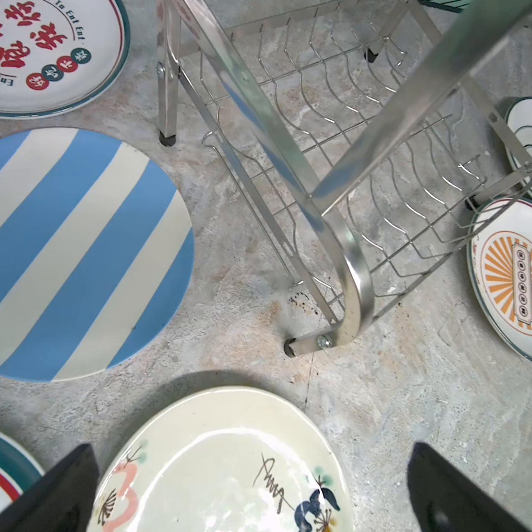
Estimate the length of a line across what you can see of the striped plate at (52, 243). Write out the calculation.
True size ≈ 19.8 cm
Opposite edges: (12, 136), (91, 373)
Size in pixels = sqrt((91 - 12)^2 + (373 - 136)^2) = 250 px
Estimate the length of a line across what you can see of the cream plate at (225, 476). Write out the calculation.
True size ≈ 17.7 cm
Opposite edges: (108, 469), (340, 469)
Size in pixels = 340 - 108 = 232 px
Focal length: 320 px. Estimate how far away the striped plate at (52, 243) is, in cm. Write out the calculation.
Depth = focal length * true size / size in pixels = 320 * 19.8 / 250 = 25.3 cm
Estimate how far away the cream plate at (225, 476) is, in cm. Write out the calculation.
Depth = focal length * true size / size in pixels = 320 * 17.7 / 232 = 24.4 cm
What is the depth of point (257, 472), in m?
0.261
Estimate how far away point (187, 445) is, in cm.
24.9
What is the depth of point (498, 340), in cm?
37.1
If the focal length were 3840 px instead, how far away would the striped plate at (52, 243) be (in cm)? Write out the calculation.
Depth = focal length * true size / size in pixels = 3840 * 19.8 / 250 = 304.1 cm
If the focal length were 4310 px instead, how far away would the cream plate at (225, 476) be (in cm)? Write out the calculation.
Depth = focal length * true size / size in pixels = 4310 * 17.7 / 232 = 328.8 cm
